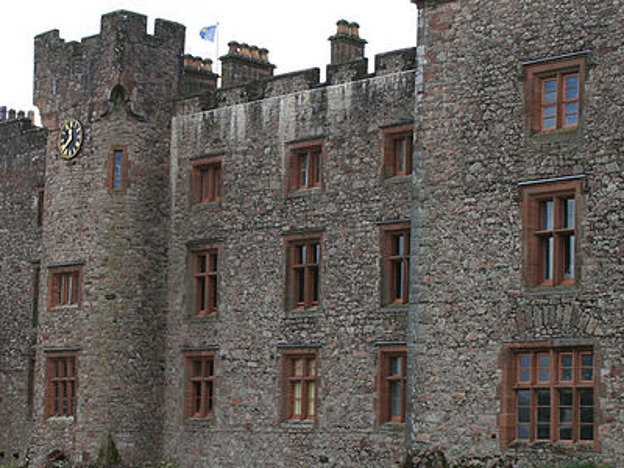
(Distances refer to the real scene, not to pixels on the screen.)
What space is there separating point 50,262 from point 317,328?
679cm

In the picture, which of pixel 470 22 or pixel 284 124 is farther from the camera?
pixel 284 124

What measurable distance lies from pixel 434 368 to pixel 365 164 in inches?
198

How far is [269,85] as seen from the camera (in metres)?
28.4

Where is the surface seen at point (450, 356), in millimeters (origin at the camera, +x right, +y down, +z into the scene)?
(2306, 2049, 22918)

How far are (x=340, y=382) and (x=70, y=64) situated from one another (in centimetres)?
963

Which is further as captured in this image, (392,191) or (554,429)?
(392,191)

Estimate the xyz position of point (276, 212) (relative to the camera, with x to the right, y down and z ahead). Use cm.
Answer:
(-72, -43, 2775)

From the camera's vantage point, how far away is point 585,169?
71.2 ft

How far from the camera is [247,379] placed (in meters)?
27.7

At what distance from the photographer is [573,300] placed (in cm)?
2159

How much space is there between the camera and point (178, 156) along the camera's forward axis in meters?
29.6

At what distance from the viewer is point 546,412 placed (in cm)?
2189

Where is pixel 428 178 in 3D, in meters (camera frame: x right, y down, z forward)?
(2.00, -0.96, 23.65)

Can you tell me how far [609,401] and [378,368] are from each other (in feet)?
18.6

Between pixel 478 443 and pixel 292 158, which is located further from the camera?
pixel 292 158

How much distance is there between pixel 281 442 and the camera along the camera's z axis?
88.2 feet

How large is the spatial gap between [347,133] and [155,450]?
797 centimetres

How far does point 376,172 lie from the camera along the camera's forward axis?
26.2 meters

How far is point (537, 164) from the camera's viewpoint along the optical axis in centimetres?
2226

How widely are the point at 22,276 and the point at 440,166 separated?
43.5 feet
